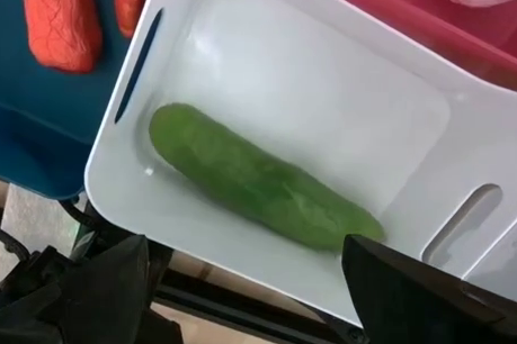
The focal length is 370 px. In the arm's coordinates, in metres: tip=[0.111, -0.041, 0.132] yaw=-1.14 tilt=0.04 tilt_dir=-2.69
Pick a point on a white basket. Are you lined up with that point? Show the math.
White basket: at (269, 53)
Spot straight below the gripper: (230, 151)
Offset right in the image ~ 0.025 m
Offset up in the image ~ 0.052 m
Image right, in the arm's axes = (cos(yaw), sin(yaw)) = (cos(-1.14), sin(-1.14)) = (0.418, -0.909)
Image up, in the arm's axes = (-sin(yaw), cos(yaw)) = (0.909, 0.418)
Move = offset right * image right + offset up * image up = 0.025 * (0.418, -0.909) + 0.052 * (0.909, 0.418) = (0.058, -0.001) m
Target = tip + move = (0.111, -0.041) + (0.058, -0.001) = (0.169, -0.042) m
Length of the move = sqrt(0.058**2 + (-0.001)**2) = 0.058 m
Lined up (within 0.02 m)? 0.058 >= 0.02, so no
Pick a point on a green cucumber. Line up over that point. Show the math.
Green cucumber: at (259, 186)
Spot straight below the gripper: (230, 151)
Offset right in the image ~ 0.018 m
Offset up in the image ~ -0.019 m
Image right, in the arm's axes = (cos(yaw), sin(yaw)) = (cos(-1.14), sin(-1.14)) = (0.418, -0.909)
Image up, in the arm's axes = (-sin(yaw), cos(yaw)) = (0.909, 0.418)
Move = offset right * image right + offset up * image up = 0.018 * (0.418, -0.909) + (-0.019) * (0.909, 0.418) = (-0.010, -0.024) m
Target = tip + move = (0.111, -0.041) + (-0.010, -0.024) = (0.101, -0.065) m
Length of the move = sqrt((-0.010)**2 + (-0.024)**2) = 0.026 m
Lined up already (within 0.02 m)? 0.026 >= 0.02, so no
